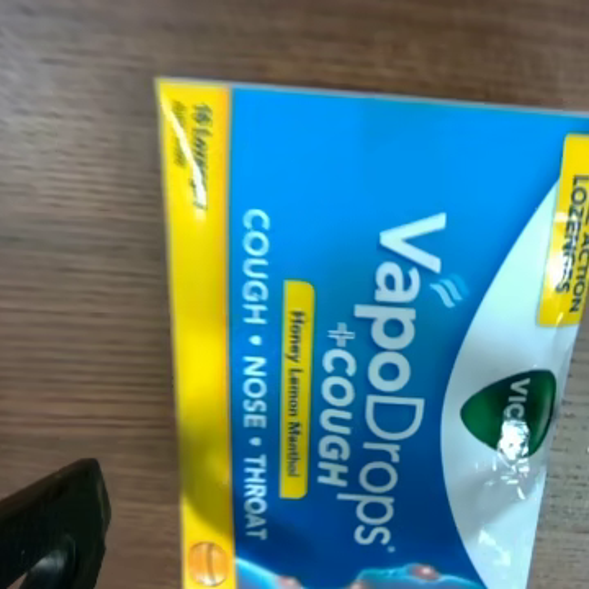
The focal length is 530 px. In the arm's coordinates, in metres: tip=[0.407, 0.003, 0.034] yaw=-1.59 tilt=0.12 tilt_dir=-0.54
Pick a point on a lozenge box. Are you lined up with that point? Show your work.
Lozenge box: at (380, 328)
Going straight down, the gripper lands at: (370, 448)
Offset right in the image ≈ 0.002 m
Offset up in the image ≈ 0.026 m
Image right, in the arm's axes = (cos(yaw), sin(yaw)) = (cos(-1.59), sin(-1.59)) = (-0.019, -1.000)
Image up, in the arm's axes = (-sin(yaw), cos(yaw)) = (1.000, -0.019)
Move = offset right * image right + offset up * image up = 0.002 * (-0.019, -1.000) + 0.026 * (1.000, -0.019) = (0.026, -0.002) m
New position = tip + move = (0.407, 0.003) + (0.026, -0.002) = (0.433, 0.001) m
Distance to move = sqrt(0.026^2 + (-0.002)^2) = 0.026 m
Lined up (within 0.02 m)? 0.026 >= 0.02, so no
